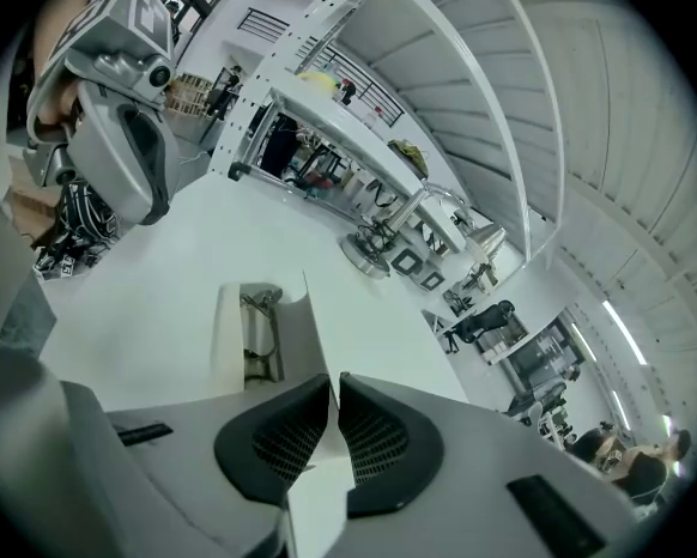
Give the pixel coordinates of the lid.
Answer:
(302, 338)

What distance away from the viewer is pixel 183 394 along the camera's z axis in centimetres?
8.2

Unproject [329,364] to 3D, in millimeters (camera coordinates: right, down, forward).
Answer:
(-20, 94, 185)

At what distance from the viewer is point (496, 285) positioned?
1.28 m

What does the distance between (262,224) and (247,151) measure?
76.8 centimetres

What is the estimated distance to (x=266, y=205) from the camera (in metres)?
0.36

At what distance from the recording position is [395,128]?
3.91 metres

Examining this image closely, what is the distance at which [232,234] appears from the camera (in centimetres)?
22.8

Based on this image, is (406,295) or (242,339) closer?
(242,339)

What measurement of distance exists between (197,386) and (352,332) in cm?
19.3

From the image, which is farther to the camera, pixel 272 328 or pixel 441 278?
pixel 441 278

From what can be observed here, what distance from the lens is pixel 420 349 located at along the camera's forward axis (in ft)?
1.11

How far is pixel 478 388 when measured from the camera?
90.58 inches

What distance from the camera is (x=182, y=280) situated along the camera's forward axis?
0.443ft

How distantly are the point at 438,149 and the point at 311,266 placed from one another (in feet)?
4.08

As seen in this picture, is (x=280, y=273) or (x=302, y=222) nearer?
(x=280, y=273)

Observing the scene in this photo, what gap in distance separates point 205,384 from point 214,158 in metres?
0.47

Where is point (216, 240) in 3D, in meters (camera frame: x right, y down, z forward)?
(-0.171, -0.052, 0.199)
